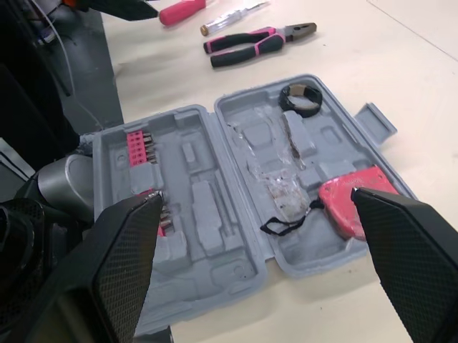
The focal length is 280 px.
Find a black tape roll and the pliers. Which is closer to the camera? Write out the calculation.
Black tape roll: at (298, 89), depth ~ 31.1 cm
Pliers: at (269, 39), depth ~ 36.9 cm
Depths: 31.1 < 36.9
Closer to the camera: black tape roll
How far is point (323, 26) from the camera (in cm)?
41.9
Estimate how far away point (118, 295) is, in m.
0.064
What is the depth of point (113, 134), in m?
0.285
